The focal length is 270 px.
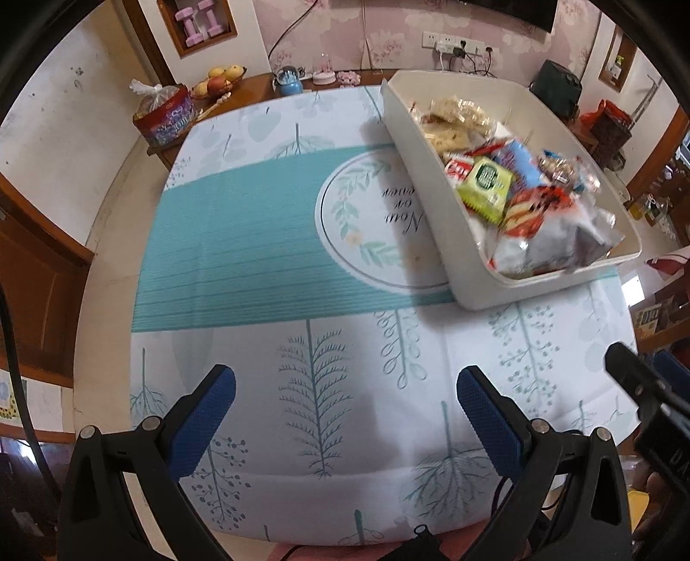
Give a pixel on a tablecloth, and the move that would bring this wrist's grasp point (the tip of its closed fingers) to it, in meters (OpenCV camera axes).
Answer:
(258, 242), offset (-0.093, -0.091, 0.148)

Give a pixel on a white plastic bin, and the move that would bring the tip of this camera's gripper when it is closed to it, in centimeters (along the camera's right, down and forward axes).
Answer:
(435, 206), offset (8.3, -11.2, 9.0)

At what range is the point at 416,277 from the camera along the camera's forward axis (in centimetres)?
24.8

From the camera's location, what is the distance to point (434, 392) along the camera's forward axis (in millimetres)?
210

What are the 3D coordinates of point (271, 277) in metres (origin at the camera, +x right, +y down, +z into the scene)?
(-0.073, -0.016, 0.261)

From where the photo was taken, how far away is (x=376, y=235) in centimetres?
26.8

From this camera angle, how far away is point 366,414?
0.685ft

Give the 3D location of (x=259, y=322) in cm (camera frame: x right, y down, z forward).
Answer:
(-8.1, 2.8, 24.6)

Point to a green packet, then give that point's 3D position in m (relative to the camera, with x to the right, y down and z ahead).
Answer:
[486, 185], at (0.127, -0.096, 0.197)

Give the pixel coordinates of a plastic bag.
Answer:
(159, 96)

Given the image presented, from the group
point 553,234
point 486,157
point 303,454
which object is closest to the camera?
point 553,234

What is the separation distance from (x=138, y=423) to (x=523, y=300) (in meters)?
0.45

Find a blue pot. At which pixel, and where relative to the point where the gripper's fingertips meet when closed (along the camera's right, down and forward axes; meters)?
[289, 82], offset (-0.223, -0.907, 0.696)

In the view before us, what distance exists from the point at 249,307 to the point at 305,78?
1246mm

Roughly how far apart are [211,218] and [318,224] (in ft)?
0.47

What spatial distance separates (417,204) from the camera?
0.912ft

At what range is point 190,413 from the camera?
71mm

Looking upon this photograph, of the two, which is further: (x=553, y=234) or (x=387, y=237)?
(x=387, y=237)

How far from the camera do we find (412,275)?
24.9 cm

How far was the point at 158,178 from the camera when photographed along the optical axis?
137.8cm

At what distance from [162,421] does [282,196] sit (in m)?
0.28

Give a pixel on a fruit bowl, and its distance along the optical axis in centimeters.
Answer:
(217, 82), 68.9 centimeters

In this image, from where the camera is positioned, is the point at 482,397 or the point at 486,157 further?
the point at 486,157
